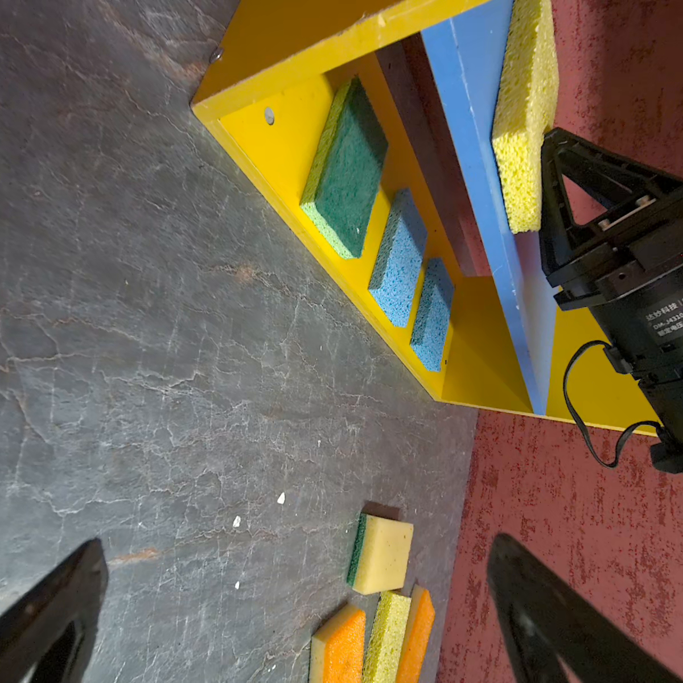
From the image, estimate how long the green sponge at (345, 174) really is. 4.7 in
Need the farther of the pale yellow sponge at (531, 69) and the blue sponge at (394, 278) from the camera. the blue sponge
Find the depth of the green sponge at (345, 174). 11.7 in
